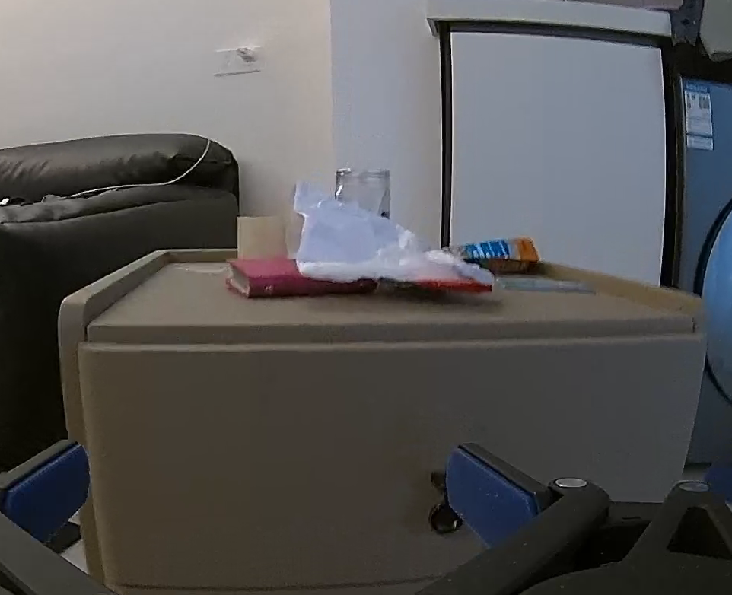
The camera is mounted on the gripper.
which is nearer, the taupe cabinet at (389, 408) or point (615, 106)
The taupe cabinet at (389, 408)
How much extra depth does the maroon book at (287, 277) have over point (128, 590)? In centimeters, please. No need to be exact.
~10 centimeters
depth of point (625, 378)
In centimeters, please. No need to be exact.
~35 centimeters
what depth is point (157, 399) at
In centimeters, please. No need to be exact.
~28 centimeters
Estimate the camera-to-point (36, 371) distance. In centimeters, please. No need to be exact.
~81 centimeters
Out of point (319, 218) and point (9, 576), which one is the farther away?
Point (319, 218)
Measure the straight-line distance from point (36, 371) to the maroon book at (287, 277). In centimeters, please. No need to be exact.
~64 centimeters
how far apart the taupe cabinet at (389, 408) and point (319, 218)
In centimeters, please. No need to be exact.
~18 centimeters
